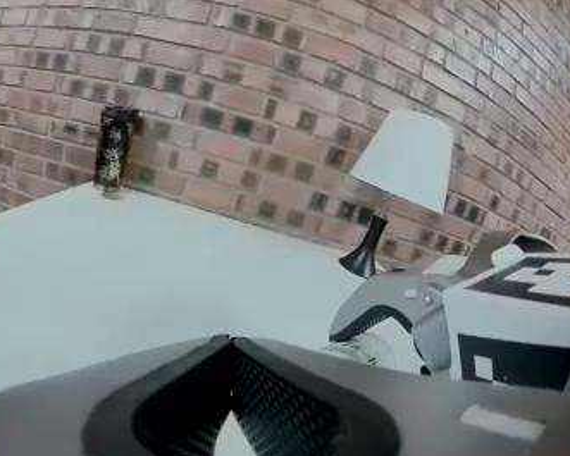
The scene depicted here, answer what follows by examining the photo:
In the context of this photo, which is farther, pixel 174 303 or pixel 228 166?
pixel 228 166

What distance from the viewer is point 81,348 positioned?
172 millimetres

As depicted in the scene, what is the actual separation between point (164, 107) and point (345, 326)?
1.977 ft

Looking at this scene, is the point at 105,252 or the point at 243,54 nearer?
the point at 105,252

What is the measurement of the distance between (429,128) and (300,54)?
1.108ft

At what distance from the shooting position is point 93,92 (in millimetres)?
492

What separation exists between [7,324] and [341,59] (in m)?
0.772

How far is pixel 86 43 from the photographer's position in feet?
1.462

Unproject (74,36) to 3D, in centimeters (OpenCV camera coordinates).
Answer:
(-52.0, -50.4, 43.0)

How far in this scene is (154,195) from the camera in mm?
605

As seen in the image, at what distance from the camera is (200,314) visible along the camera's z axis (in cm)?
29.0

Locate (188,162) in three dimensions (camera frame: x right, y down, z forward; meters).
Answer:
(-0.234, -0.163, 0.596)

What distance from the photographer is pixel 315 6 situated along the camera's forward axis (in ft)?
1.719

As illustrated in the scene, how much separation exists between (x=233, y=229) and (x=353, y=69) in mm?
496

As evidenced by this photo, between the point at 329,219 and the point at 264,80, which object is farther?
the point at 329,219

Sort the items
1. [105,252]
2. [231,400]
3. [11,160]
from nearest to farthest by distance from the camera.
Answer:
[231,400] → [105,252] → [11,160]

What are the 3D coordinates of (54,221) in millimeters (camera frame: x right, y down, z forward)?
(-365, -7, 313)

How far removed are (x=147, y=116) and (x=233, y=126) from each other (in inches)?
8.57

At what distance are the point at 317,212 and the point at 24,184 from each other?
2.832ft

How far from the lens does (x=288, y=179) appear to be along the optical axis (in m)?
0.651

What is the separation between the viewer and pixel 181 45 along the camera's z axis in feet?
1.649

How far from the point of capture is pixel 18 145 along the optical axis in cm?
48.2

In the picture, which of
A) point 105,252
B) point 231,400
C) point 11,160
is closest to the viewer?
point 231,400
